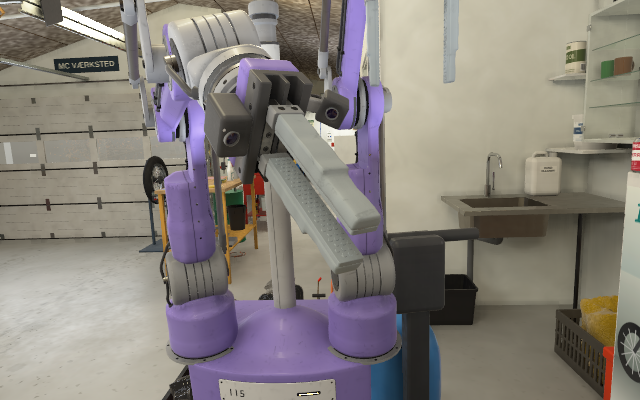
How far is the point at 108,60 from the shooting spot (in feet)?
18.06

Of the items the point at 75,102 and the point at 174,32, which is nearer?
the point at 174,32

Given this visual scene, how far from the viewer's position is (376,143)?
0.79 m

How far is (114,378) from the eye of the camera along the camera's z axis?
2328 mm

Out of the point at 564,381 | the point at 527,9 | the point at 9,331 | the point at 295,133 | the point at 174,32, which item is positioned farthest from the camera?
the point at 9,331

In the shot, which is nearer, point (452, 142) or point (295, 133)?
point (295, 133)

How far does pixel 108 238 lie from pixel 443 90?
195.43 inches

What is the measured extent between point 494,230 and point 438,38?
4.448 feet

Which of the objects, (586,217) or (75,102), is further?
(75,102)

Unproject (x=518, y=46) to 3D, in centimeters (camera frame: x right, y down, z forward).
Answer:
(135.1, -104.5, 281.3)

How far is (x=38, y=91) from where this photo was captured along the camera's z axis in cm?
563.1

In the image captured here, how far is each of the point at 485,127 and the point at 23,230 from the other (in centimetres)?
621.2

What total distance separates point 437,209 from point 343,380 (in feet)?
7.74

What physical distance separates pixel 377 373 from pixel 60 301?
3.27m

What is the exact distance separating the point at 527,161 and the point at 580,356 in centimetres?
126.2

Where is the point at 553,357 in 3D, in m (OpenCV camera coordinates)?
(1.339, 0.903, 2.371)

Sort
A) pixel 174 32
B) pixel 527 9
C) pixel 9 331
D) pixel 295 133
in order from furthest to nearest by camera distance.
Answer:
pixel 9 331 → pixel 527 9 → pixel 174 32 → pixel 295 133

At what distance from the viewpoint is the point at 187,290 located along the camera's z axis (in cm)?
83.3

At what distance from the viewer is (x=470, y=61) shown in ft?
9.34

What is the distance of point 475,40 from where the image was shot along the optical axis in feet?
9.26

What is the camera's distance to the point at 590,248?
291.1cm

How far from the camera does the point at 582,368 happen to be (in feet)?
7.09

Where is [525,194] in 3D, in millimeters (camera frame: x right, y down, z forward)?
(1457, -39, 2931)
